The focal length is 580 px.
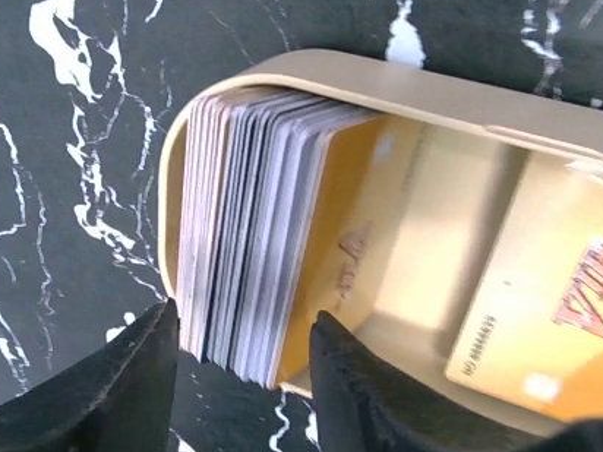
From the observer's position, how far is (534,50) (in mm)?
160

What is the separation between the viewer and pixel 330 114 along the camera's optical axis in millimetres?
136

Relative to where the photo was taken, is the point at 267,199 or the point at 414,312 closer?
the point at 267,199

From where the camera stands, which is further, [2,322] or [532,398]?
[2,322]

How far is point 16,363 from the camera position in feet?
1.062

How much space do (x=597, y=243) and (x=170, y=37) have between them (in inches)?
5.69

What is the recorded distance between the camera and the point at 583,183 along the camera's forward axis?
0.492ft

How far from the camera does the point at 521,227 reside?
0.160 metres

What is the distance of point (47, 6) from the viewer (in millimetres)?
204

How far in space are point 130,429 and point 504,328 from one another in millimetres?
121

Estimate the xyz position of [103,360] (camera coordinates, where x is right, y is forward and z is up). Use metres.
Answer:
(-0.036, 0.100, -0.024)

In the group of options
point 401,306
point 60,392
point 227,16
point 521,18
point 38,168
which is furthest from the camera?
point 38,168

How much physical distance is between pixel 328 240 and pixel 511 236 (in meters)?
0.052

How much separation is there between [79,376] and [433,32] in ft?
0.430

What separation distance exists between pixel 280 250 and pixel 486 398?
9.7 cm

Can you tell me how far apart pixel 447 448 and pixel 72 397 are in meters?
0.054

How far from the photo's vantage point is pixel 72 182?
240 mm

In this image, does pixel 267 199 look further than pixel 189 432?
No

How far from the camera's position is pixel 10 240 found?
27.3cm

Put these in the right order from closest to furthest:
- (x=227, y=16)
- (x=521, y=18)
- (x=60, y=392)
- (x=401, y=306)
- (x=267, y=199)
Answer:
(x=60, y=392)
(x=267, y=199)
(x=521, y=18)
(x=227, y=16)
(x=401, y=306)

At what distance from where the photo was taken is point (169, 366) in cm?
13.9

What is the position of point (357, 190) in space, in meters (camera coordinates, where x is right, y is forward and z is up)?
(0.014, 0.151, 0.009)

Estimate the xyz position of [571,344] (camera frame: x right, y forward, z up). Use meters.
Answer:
(0.078, 0.171, -0.034)
